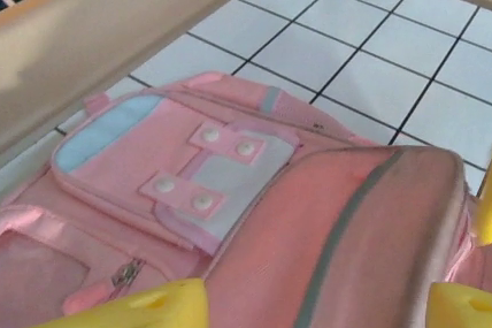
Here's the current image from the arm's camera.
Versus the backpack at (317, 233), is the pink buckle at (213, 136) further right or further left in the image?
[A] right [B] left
[B]
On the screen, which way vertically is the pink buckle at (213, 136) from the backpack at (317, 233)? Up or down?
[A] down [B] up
[B]
